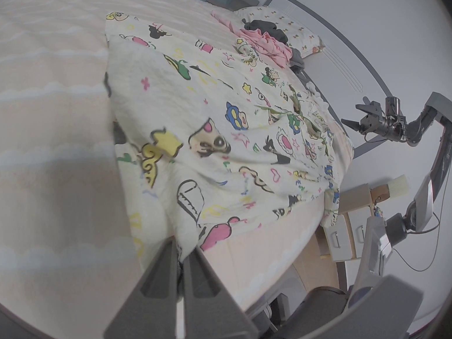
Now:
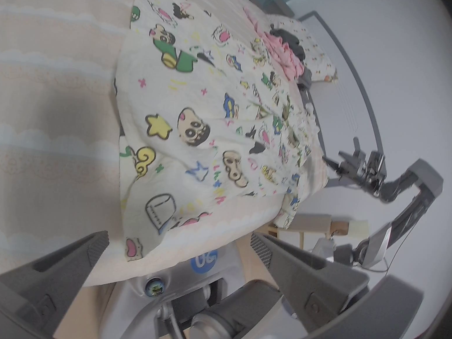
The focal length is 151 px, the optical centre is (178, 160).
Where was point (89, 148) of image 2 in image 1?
[105, 247]
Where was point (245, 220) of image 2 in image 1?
[295, 244]
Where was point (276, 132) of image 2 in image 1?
[295, 132]
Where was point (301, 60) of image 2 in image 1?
[285, 42]
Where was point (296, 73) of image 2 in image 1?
[286, 58]
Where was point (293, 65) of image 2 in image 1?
[280, 51]
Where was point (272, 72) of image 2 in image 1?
[267, 68]
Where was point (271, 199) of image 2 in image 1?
[313, 206]
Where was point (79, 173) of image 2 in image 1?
[104, 278]
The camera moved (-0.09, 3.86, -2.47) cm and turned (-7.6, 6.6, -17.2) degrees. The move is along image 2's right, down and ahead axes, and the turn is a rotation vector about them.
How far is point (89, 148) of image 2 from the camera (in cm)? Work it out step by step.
Match in image 1: (105, 247)
Lens distortion: too large to triangulate
Depth by eye ≈ 11.2 cm
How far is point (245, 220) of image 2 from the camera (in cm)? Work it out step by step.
Match in image 1: (295, 244)
Lens distortion: too large to triangulate
Depth by eye ≈ 21.4 cm
